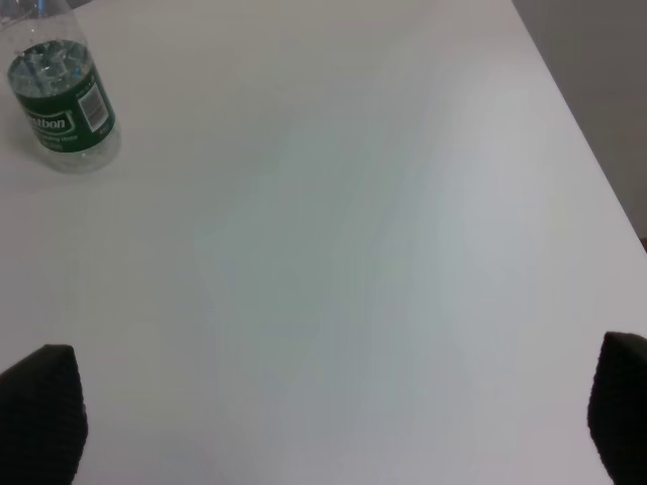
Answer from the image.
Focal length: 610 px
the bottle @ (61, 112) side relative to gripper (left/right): Left.
